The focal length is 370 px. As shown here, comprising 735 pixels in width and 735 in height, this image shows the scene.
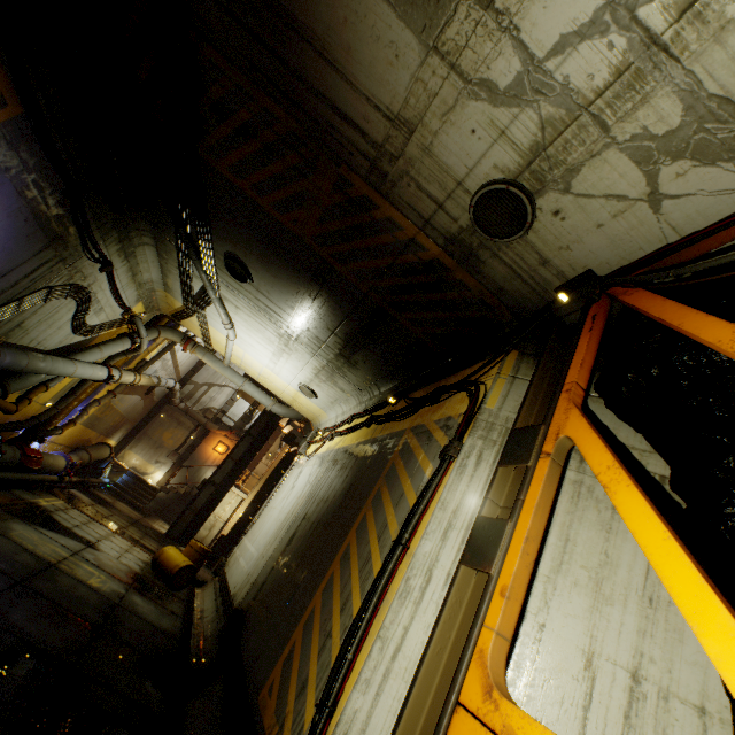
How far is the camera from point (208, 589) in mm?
12172

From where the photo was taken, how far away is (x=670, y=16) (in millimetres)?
2857

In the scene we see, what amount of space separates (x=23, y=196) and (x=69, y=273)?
275cm

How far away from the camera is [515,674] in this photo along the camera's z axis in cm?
323

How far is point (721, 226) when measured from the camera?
3436 millimetres

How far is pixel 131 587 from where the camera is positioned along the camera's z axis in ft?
29.1

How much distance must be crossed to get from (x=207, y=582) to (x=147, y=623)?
6.09 meters

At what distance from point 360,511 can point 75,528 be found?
9237 millimetres

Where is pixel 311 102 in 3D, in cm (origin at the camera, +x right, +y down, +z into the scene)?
(-75, -354, 492)

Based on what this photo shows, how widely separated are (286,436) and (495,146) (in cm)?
1847

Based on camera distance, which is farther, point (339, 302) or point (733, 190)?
point (339, 302)

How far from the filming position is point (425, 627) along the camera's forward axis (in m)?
3.63

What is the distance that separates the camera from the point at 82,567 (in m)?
8.10

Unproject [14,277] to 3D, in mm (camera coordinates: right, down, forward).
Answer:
(-7519, -1919, 7824)

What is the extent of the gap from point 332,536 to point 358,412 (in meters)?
4.64

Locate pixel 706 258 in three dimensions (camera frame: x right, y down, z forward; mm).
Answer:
(3649, -1167, 3951)

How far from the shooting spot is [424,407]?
268 inches

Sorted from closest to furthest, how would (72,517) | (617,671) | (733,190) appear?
(617,671), (733,190), (72,517)

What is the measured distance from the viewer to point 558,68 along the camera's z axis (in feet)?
11.2

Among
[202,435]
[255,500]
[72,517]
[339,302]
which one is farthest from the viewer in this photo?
[202,435]

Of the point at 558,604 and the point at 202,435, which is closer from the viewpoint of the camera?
the point at 558,604

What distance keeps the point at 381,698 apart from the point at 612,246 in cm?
535

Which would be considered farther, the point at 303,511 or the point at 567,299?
the point at 303,511
